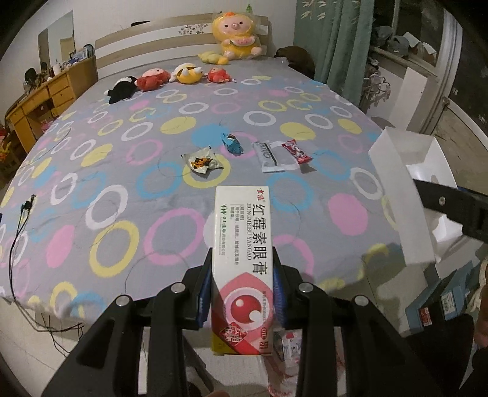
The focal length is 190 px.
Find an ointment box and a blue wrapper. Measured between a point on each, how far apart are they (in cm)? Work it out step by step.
Ointment box: pixel (242, 269), depth ≈ 9.4 cm
Blue wrapper: pixel (233, 147), depth ≈ 41.1 cm
Offset in the image plane ≈ 16.7 cm
Depth offset = 41.1 - 9.4 = 31.7 cm
Straight-line distance = sqrt(offset in the image plane^2 + depth offset^2) = sqrt(16.7^2 + 31.7^2) = 35.8 cm
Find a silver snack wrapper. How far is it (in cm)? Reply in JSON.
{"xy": [201, 162], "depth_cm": 37.6}
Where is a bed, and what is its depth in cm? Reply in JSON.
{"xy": [171, 195], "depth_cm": 33.3}
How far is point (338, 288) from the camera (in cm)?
25.3
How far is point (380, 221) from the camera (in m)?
0.32
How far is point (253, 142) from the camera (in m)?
0.45
